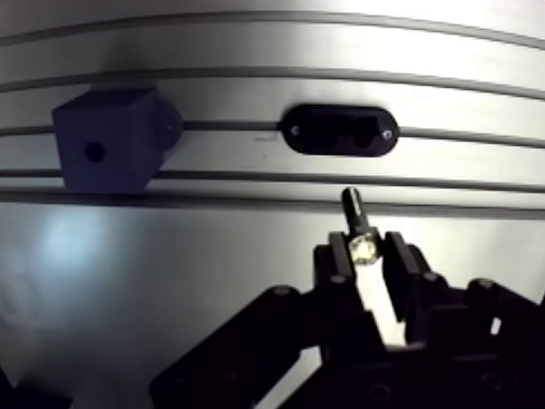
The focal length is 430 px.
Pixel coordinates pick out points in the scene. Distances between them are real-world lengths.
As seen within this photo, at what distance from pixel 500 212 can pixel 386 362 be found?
374 mm

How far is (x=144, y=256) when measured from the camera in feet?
1.476

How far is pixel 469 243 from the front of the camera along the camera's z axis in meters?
0.411

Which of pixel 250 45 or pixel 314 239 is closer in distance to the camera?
pixel 250 45

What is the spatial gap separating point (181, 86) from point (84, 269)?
248mm

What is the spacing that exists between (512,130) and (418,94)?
4.14 inches

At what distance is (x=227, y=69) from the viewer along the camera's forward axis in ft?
1.204

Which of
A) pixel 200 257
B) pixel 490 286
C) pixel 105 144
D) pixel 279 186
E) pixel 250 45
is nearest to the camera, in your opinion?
pixel 490 286

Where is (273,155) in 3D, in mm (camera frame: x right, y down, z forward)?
(1, -45, 395)

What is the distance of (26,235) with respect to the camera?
0.450m

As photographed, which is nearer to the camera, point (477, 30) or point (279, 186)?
point (477, 30)

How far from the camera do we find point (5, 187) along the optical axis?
1.427 feet

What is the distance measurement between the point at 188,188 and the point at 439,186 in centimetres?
24.8

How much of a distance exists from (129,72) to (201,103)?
0.076 meters

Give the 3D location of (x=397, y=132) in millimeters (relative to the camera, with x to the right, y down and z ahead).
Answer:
(109, -64, 362)

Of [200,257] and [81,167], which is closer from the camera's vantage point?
[81,167]

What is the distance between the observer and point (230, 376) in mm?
97

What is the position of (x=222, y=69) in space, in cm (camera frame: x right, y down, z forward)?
(-4.5, -12.0, 36.7)

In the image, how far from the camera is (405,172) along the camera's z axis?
39.2cm

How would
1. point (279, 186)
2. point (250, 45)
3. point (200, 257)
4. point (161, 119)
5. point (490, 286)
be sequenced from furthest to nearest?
1. point (200, 257)
2. point (279, 186)
3. point (161, 119)
4. point (250, 45)
5. point (490, 286)

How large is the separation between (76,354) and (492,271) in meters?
0.555

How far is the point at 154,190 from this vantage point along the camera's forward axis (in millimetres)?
424

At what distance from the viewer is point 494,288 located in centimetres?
12.4
